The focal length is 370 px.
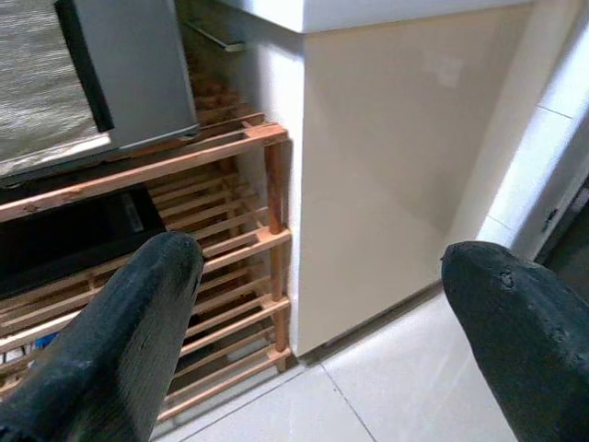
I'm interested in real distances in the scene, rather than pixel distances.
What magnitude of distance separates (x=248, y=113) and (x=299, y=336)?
1.580 ft

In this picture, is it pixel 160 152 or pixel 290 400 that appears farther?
pixel 290 400

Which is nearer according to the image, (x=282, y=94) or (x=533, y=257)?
(x=282, y=94)

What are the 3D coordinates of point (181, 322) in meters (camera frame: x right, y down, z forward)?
(-0.027, 0.025, 0.091)

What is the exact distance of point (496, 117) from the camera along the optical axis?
2.470 ft

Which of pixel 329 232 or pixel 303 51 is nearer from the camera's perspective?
pixel 303 51

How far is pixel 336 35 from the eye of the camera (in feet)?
1.424

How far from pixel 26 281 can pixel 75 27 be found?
0.344 metres

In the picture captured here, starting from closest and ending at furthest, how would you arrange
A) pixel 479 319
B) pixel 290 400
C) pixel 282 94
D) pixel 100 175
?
pixel 479 319
pixel 100 175
pixel 282 94
pixel 290 400

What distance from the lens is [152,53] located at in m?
0.387

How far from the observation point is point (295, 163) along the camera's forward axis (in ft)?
1.742

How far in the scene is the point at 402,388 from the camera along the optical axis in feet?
2.812

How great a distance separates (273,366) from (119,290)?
89.6 centimetres

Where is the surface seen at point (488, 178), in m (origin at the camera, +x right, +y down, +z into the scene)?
(0.441, -0.089, 0.867)

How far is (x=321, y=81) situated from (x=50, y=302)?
478mm

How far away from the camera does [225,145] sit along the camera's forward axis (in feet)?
1.667

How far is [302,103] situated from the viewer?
1.523ft

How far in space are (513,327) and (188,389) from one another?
0.877 m

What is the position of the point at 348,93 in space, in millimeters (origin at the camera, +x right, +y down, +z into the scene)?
(69, -161, 495)

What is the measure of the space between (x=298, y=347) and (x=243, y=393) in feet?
0.555

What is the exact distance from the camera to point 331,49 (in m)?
0.442

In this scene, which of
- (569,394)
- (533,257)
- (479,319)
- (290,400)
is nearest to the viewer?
(569,394)

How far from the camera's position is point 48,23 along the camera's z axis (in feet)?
1.076
